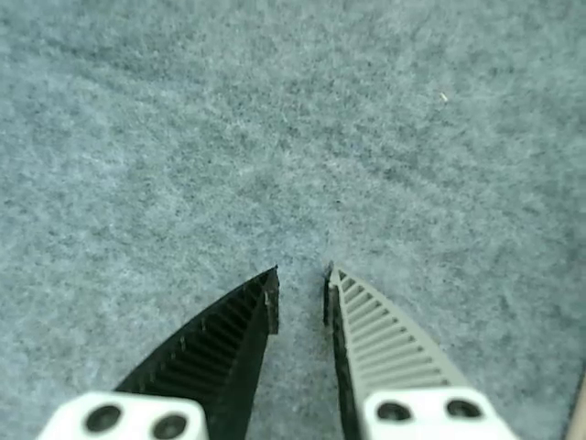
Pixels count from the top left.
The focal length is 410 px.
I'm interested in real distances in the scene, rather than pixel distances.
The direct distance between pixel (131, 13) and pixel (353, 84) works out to 67 mm.
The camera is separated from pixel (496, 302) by 127 mm.
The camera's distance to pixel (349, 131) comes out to 122 mm.
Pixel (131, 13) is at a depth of 119 mm.
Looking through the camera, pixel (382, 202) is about 124 mm away.
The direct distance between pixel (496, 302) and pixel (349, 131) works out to 69 mm.
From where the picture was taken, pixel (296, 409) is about 130 mm away.
